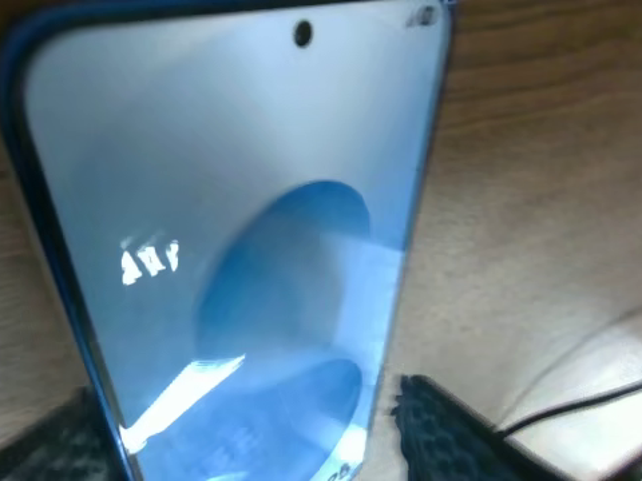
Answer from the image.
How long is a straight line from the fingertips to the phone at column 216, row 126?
0.060m
